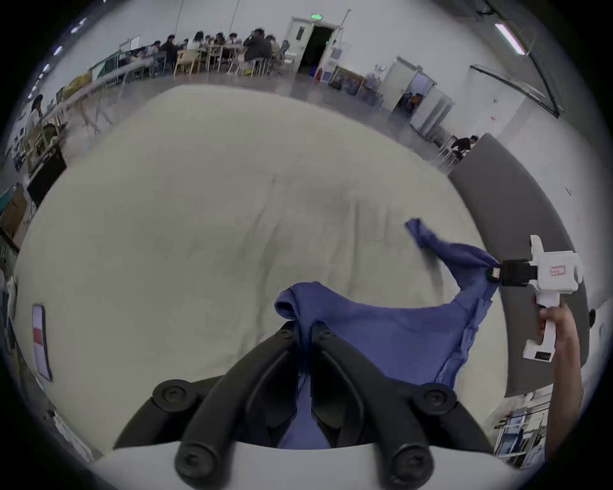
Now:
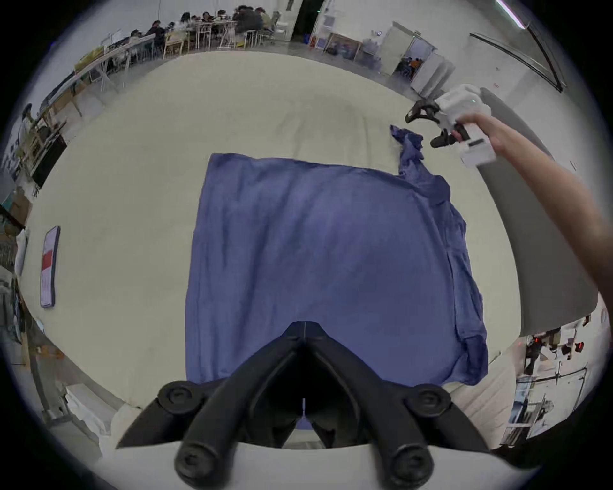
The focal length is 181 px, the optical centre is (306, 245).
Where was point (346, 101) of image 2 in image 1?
[337, 172]
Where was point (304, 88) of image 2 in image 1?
[289, 157]
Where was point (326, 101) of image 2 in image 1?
[312, 178]
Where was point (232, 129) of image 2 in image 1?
[190, 239]
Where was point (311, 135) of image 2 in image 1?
[282, 248]
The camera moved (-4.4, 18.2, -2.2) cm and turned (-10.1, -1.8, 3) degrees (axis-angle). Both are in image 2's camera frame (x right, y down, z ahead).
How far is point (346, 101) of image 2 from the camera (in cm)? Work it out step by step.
In image 1: (337, 172)
Lens distortion: too large to triangulate
Depth ≈ 47.0 cm
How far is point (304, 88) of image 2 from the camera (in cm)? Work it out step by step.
In image 1: (289, 157)
Lens distortion: too large to triangulate
Depth ≈ 44.0 cm
